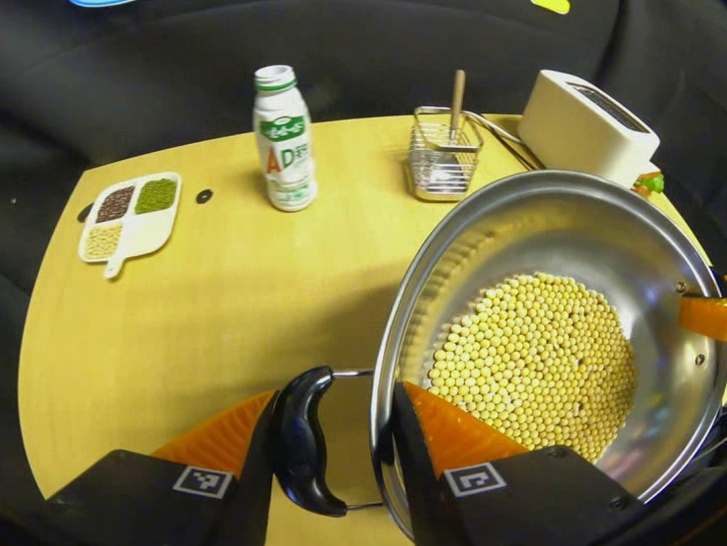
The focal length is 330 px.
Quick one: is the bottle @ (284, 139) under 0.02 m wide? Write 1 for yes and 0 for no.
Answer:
0
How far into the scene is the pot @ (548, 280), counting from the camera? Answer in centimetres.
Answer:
~20.8 cm.
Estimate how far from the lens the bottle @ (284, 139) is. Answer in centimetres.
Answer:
~32.4 cm.
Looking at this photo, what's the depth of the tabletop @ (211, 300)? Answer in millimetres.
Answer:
~347 mm.
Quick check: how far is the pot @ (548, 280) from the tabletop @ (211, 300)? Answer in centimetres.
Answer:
~33.3 cm.
